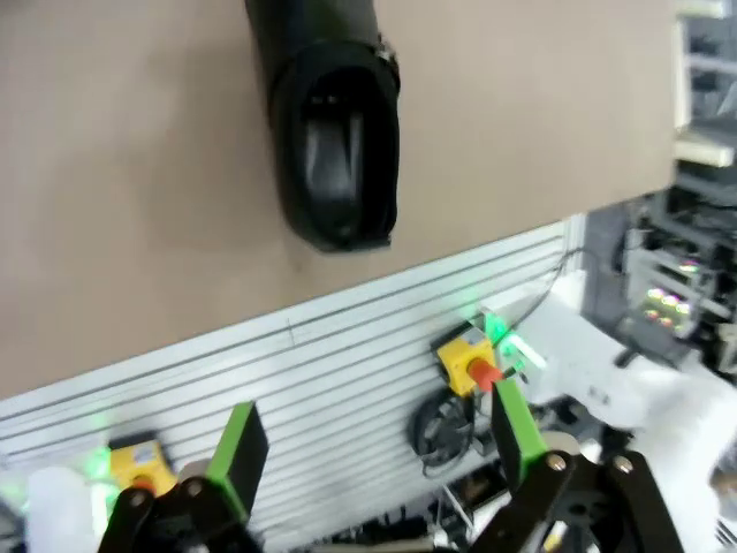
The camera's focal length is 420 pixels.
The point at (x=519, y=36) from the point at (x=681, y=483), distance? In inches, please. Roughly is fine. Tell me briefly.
I get 21 inches.

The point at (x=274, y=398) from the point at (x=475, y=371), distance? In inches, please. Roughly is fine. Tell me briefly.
I get 11 inches.

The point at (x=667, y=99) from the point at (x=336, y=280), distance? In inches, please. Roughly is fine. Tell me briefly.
I get 21 inches.

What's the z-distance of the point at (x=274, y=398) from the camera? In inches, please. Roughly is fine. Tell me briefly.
About 22 inches from the camera.

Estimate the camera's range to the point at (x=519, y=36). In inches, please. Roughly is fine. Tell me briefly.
The camera is 13 inches from the point at (x=519, y=36).

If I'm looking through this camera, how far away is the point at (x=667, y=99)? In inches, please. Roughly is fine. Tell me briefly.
The camera is 18 inches from the point at (x=667, y=99).

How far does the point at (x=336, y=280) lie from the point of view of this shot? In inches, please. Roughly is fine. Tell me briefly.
About 14 inches.

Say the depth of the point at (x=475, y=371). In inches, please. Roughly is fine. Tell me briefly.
About 23 inches from the camera.

